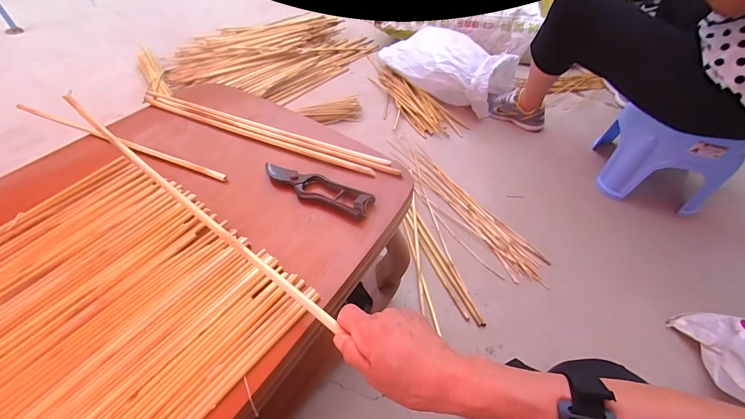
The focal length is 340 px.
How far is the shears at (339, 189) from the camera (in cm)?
51.4
